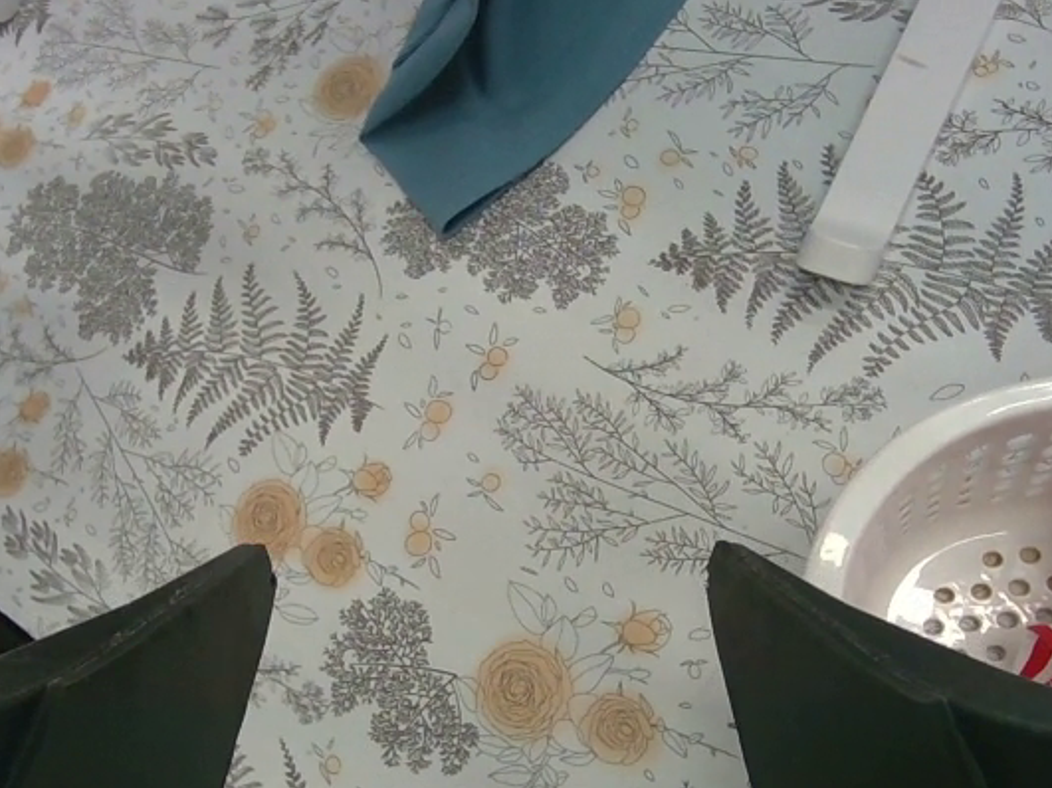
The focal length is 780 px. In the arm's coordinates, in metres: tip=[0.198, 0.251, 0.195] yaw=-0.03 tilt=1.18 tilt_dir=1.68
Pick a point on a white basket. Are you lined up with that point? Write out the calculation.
White basket: pixel (955, 533)
Where the gripper would land, going straight down: (633, 629)
Offset right in the image ≈ 0.117 m
Offset up in the image ≈ 0.031 m
Image right, in the arm's axes = (cos(yaw), sin(yaw)) = (cos(-0.03), sin(-0.03)) = (1.000, -0.030)
Image up, in the arm's axes = (-sin(yaw), cos(yaw)) = (0.030, 1.000)
Move = offset right * image right + offset up * image up = 0.117 * (1.000, -0.030) + 0.031 * (0.030, 1.000) = (0.118, 0.027) m
New position = tip + move = (0.198, 0.251) + (0.118, 0.027) = (0.316, 0.278) m
Length of the move = sqrt(0.118^2 + 0.027^2) = 0.121 m
Lined up (within 0.02 m)? 0.121 >= 0.02, so no
